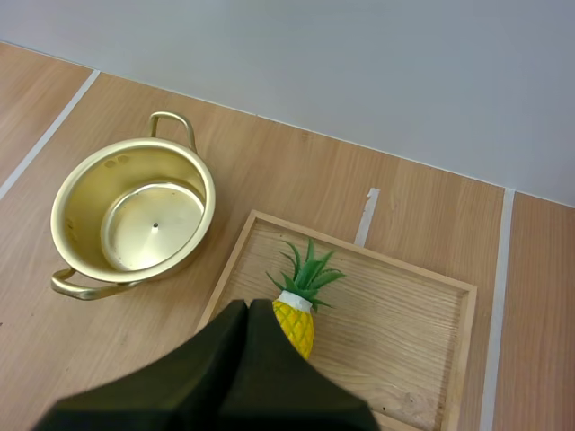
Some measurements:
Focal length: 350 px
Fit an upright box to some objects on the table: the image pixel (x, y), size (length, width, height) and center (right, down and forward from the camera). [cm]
- gold metal pot: [135, 211], [18.9, 16.7, 9.0], [-16.5, 0.4, 37.8] cm

